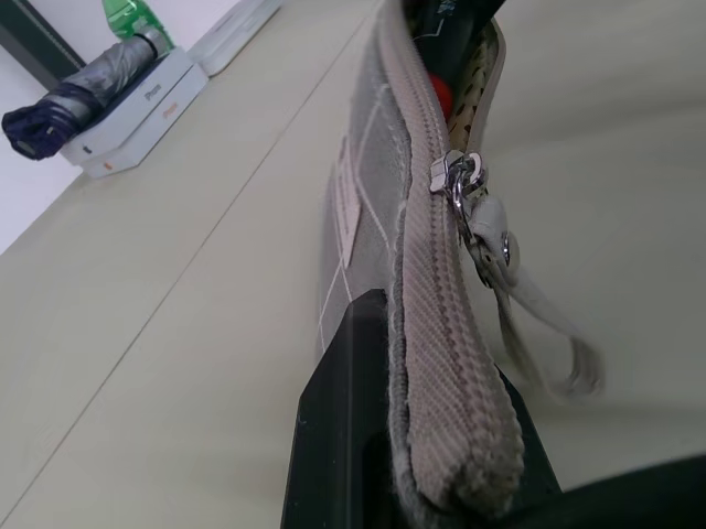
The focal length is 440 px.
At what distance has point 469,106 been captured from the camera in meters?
0.11

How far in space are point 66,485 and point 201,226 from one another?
6.98 inches

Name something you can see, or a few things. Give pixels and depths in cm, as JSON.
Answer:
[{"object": "zip puller", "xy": [464, 182], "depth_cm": 7.3}, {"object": "grid pouch", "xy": [355, 211], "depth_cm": 12.9}]

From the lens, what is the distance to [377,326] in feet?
0.24

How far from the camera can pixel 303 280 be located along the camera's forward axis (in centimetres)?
22.0

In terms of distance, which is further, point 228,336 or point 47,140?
point 47,140

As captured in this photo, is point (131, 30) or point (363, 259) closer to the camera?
point (363, 259)

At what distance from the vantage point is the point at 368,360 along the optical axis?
6.7cm

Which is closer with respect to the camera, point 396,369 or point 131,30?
point 396,369

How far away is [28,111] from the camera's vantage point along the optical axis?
0.44m

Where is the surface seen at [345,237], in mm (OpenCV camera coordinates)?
(-2, -9, 137)

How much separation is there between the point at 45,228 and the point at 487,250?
0.59 metres

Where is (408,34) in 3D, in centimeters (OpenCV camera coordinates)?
(1.5, -6.1, 11.4)

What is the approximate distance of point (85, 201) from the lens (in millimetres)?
509

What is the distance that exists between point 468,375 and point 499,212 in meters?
0.03

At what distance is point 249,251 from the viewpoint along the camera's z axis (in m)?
0.27

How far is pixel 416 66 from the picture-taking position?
0.10 m

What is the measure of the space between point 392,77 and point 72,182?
0.66m
